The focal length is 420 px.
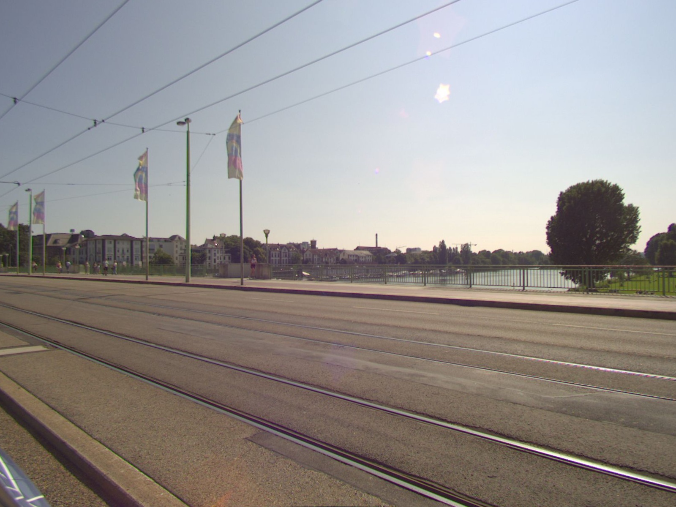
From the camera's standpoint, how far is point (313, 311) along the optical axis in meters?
12.7

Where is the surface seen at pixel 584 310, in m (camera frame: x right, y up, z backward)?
(7.22, -1.62, -12.39)

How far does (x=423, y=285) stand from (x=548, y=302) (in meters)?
8.57

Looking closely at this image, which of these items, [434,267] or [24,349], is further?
[434,267]

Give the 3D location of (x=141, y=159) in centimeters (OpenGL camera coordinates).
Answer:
(-1484, 686, -3166)

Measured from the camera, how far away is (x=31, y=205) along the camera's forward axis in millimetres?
53758

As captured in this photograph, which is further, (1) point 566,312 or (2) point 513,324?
(1) point 566,312

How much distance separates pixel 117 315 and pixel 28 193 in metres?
55.2

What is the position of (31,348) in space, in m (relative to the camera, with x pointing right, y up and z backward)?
(-5.00, -1.51, -6.86)

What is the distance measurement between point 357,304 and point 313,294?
16.2ft

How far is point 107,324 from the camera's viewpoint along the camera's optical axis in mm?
9454

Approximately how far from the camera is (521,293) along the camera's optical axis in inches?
680

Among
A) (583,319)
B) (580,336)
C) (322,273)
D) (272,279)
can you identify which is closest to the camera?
(580,336)

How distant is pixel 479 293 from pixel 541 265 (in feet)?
10.0

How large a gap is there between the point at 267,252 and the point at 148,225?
33.0ft

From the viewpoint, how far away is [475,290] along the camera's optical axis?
1884 cm

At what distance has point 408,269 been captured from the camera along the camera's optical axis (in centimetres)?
2234

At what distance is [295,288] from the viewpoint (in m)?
22.4

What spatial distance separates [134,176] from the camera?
31.2 meters

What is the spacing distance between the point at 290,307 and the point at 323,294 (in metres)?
5.34

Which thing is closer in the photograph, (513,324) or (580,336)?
(580,336)

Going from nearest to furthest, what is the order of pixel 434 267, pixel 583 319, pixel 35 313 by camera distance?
1. pixel 583 319
2. pixel 35 313
3. pixel 434 267

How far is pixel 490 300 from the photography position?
14535 millimetres
